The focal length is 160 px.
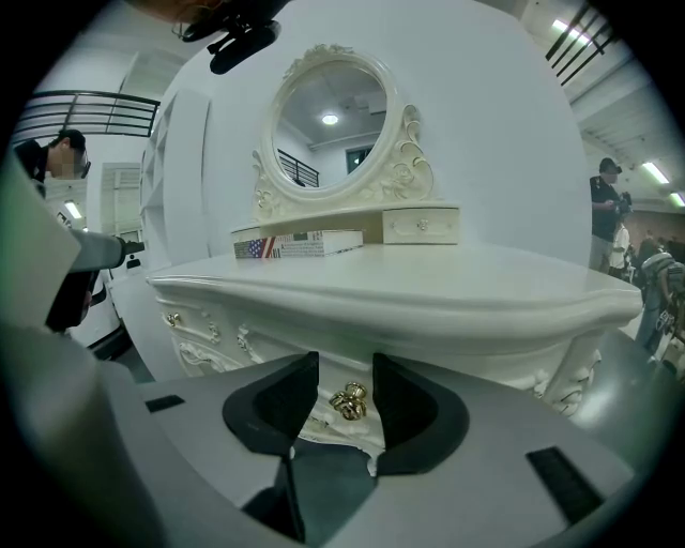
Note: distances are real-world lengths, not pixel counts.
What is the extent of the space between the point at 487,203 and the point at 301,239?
1.696 feet

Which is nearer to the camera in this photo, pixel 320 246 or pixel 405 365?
pixel 405 365

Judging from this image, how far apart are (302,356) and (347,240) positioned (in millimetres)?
215

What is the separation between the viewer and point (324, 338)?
0.353 ft

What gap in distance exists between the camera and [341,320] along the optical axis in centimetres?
8.0

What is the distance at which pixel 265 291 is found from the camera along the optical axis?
0.118 m

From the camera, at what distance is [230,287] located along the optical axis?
5.36 inches

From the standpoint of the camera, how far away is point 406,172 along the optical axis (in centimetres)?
39.3

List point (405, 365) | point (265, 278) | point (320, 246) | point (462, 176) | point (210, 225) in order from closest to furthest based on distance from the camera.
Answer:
1. point (405, 365)
2. point (265, 278)
3. point (320, 246)
4. point (462, 176)
5. point (210, 225)

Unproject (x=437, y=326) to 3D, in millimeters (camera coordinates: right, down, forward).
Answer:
(38, 22, 60)

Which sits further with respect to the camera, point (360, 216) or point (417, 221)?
point (360, 216)

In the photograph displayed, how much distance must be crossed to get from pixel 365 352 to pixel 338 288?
0.049 m

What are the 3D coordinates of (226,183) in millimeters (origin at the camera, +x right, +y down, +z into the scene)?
(-618, -474, 666)

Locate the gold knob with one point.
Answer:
[348,401]

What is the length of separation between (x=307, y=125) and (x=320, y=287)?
714 millimetres

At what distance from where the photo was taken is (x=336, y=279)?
11.0cm

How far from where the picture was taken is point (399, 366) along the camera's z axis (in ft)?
0.255

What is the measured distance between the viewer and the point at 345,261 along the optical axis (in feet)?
0.492
